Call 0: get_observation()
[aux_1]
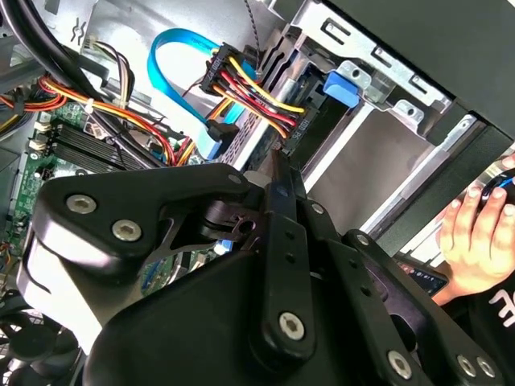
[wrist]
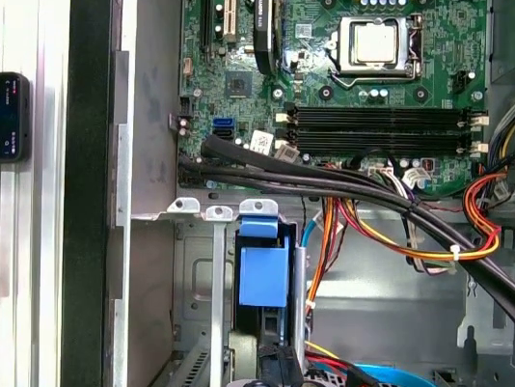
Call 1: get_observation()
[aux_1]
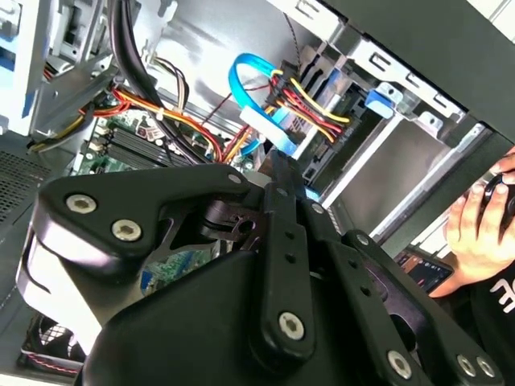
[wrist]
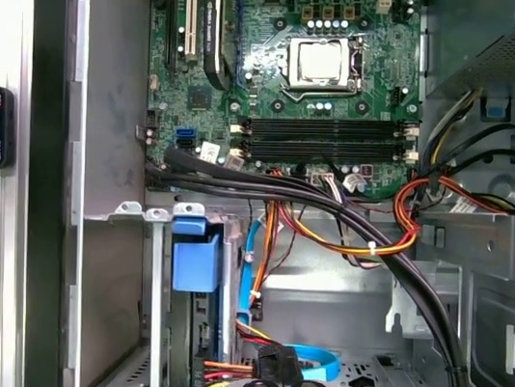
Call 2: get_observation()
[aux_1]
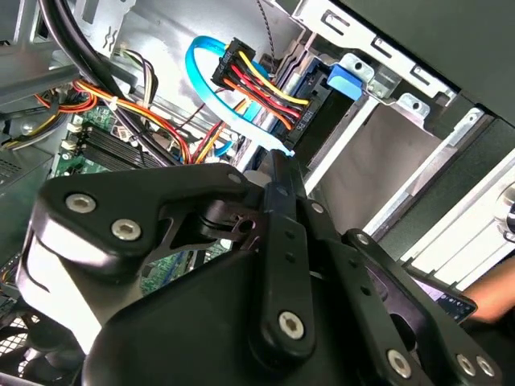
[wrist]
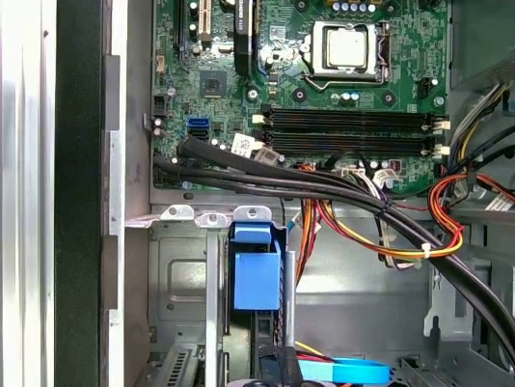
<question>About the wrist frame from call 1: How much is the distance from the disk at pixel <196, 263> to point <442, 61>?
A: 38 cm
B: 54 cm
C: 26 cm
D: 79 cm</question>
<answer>C</answer>
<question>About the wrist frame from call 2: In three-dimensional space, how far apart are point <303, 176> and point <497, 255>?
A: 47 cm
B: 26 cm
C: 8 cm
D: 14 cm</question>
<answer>D</answer>
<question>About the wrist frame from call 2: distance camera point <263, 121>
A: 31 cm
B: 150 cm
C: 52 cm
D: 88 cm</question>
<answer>A</answer>
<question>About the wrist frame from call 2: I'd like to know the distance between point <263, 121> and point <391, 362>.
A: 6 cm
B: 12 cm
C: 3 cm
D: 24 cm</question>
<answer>D</answer>
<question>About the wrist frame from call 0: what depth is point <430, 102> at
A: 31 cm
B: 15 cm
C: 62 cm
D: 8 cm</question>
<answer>A</answer>
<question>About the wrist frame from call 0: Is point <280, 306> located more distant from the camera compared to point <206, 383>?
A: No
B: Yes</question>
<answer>A</answer>
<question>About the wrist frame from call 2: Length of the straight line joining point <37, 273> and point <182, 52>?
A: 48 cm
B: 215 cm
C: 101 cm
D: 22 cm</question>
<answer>D</answer>
